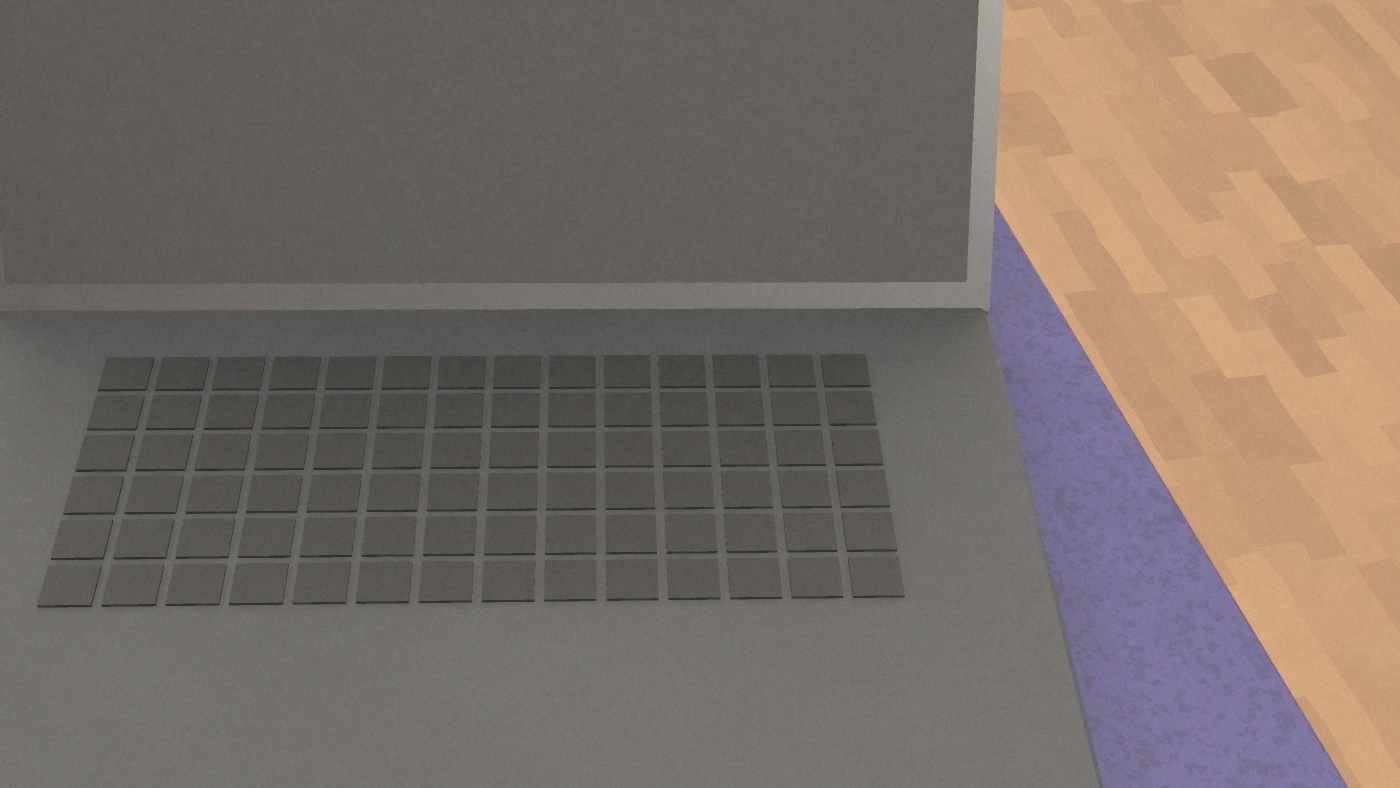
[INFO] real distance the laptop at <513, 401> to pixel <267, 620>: 118 mm
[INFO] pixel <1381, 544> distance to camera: 1818 mm
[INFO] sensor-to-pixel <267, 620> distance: 555 mm
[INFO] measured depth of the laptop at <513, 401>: 627 mm
